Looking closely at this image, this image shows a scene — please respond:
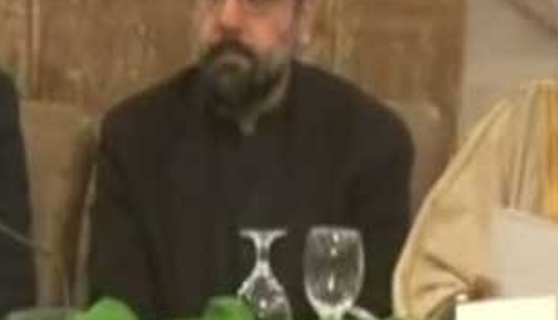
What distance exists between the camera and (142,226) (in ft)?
41.2

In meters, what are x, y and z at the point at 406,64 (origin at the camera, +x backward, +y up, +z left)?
(-18.19, 0.24, -0.32)

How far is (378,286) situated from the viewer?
12329 mm

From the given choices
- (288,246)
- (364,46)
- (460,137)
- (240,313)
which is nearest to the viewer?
(240,313)

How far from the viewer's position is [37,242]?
12.9 m

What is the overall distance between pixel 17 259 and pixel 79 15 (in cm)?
601

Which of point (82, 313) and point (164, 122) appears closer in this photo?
point (82, 313)

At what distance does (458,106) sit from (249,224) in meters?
3.50

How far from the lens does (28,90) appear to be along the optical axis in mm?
18416

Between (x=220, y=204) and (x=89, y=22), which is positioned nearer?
(x=220, y=204)

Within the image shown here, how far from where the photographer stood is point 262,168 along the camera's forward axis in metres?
12.7

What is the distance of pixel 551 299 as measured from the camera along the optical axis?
10.7 m

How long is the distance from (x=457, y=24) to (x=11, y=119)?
5.49 meters

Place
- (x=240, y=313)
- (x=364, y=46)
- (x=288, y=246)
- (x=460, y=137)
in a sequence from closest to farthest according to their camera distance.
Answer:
(x=240, y=313) < (x=288, y=246) < (x=460, y=137) < (x=364, y=46)

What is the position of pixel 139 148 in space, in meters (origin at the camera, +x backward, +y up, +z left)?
(-12.73, 0.02, 0.24)

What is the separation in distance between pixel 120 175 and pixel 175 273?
0.29 meters

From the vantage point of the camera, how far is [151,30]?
18303 mm

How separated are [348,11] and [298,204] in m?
5.59

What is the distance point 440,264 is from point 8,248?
730 millimetres

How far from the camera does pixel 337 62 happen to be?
18.1 metres

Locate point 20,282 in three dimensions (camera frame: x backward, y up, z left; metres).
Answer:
(-12.29, -0.21, 0.43)

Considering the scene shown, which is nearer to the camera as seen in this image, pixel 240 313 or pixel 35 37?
pixel 240 313

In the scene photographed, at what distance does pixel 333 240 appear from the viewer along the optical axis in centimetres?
1071
